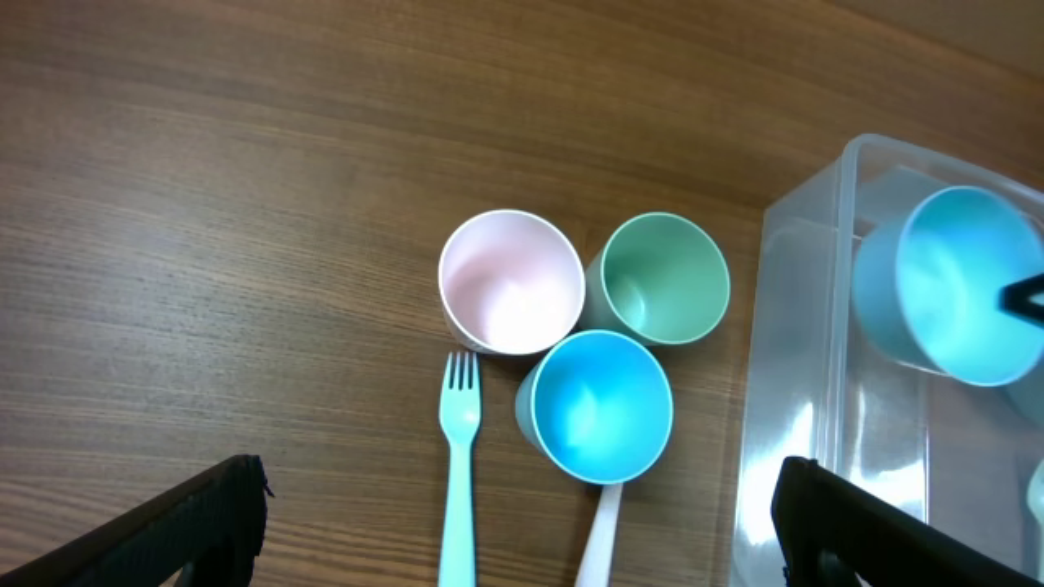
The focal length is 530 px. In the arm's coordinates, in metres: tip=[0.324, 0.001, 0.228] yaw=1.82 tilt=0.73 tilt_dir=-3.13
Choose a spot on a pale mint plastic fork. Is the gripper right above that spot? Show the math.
Pale mint plastic fork: pixel (462, 398)
Spot straight below the gripper: (436, 444)
Gap right in the image: about 0.013 m
Gap up in the image: about 0.028 m
Image right, in the arm's axes = (cos(yaw), sin(yaw)) = (cos(1.82), sin(1.82)) = (-0.247, 0.969)
Image up, in the arm's axes = (-sin(yaw), cos(yaw)) = (-0.969, -0.247)
Move = gap right * image right + gap up * image up = 0.013 * (-0.247, 0.969) + 0.028 * (-0.969, -0.247) = (-0.030, 0.006) m
New position = tip + move = (0.324, 0.001) + (-0.030, 0.006) = (0.294, 0.007) m
Distance to move = sqrt((-0.030)^2 + 0.006^2) = 0.031 m
Lined up (within 0.02 m)? 0.031 >= 0.02, so no
